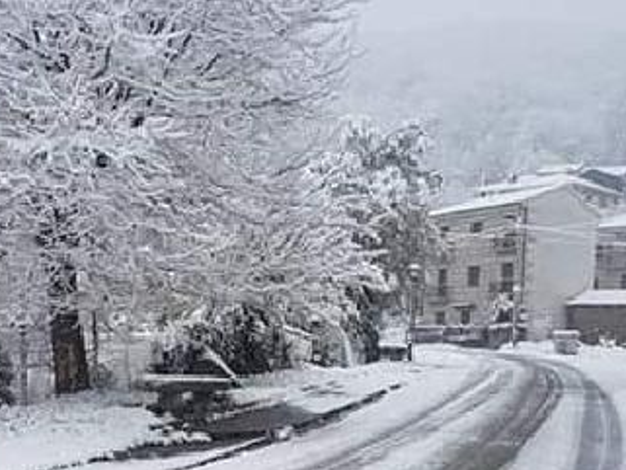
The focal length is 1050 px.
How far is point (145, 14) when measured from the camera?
14.8m

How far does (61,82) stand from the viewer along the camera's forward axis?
13.8 m

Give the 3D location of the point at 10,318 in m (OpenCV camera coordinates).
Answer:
(-4.58, 1.27, 15.79)

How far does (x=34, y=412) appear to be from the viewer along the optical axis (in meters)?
15.3

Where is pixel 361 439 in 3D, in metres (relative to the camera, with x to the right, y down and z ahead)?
(0.69, 2.94, 15.01)

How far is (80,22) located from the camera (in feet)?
45.7

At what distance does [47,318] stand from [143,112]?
3799 mm

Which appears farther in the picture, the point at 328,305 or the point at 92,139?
the point at 328,305

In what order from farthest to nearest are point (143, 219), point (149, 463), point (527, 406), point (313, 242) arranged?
1. point (527, 406)
2. point (313, 242)
3. point (143, 219)
4. point (149, 463)

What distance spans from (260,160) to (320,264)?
106 inches

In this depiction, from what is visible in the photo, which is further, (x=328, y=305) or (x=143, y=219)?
(x=328, y=305)

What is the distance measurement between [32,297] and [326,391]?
881 centimetres

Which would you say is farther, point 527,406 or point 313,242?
point 527,406

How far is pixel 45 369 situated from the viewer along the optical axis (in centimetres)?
1795

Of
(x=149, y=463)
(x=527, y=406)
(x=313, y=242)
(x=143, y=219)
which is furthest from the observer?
(x=527, y=406)

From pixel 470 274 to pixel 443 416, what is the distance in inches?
2086

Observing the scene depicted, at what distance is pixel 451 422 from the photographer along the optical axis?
1797 centimetres

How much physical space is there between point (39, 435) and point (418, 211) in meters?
29.9

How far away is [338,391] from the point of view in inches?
899

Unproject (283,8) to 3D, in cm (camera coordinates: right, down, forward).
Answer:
(-44, -330, 1550)

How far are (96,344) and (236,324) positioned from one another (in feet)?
16.8

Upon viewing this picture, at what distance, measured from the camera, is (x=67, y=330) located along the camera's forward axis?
56.3 ft

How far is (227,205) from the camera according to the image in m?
15.7
